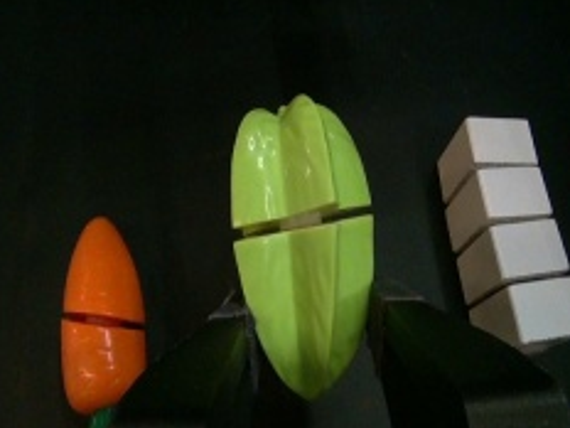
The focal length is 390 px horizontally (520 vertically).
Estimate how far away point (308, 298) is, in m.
0.118
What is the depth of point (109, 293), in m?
0.165
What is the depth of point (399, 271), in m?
0.211
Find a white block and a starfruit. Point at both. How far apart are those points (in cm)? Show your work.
White block: pixel (499, 257), depth ~ 18.1 cm
Starfruit: pixel (300, 190), depth ~ 11.7 cm
Offset across the image ~ 9.6 cm
Depth offset = 18.1 - 11.7 = 6.4 cm
Straight-line distance = sqrt(offset across the image**2 + depth offset**2) = sqrt(9.6**2 + 6.4**2) = 11.5 cm
